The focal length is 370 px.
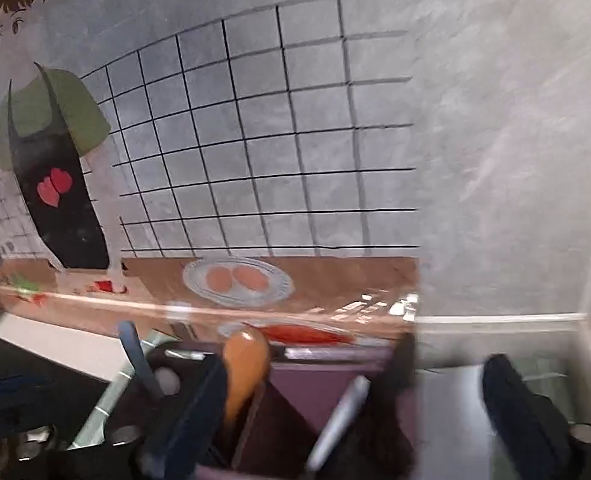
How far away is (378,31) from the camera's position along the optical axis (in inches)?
7.77

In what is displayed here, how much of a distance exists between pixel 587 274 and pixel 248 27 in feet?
1.025

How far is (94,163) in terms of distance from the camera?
0.325 m

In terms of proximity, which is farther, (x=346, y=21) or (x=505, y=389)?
(x=346, y=21)

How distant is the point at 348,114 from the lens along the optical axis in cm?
23.1

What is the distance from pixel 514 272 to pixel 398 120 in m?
0.146

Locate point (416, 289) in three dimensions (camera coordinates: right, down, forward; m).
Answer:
(0.096, 0.039, 0.282)

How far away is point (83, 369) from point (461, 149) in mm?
484

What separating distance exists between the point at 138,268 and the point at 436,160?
315mm

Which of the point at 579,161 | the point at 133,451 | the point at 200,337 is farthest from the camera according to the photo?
the point at 200,337

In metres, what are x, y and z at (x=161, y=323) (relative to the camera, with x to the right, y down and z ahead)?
(-0.154, 0.092, 0.394)

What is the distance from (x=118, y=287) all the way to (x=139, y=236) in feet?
0.335

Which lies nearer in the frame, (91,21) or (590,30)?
(590,30)

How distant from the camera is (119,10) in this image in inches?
9.31

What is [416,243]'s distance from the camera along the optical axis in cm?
26.3

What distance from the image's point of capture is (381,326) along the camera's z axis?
302mm

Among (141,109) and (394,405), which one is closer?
(394,405)

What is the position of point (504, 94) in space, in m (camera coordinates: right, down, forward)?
(0.125, -0.093, 0.189)

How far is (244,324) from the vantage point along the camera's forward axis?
13.66 inches

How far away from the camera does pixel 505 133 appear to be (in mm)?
201

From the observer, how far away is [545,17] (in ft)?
0.507

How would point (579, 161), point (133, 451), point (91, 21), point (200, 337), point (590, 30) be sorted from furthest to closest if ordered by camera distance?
point (200, 337) → point (91, 21) → point (579, 161) → point (590, 30) → point (133, 451)

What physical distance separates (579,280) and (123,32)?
0.421m
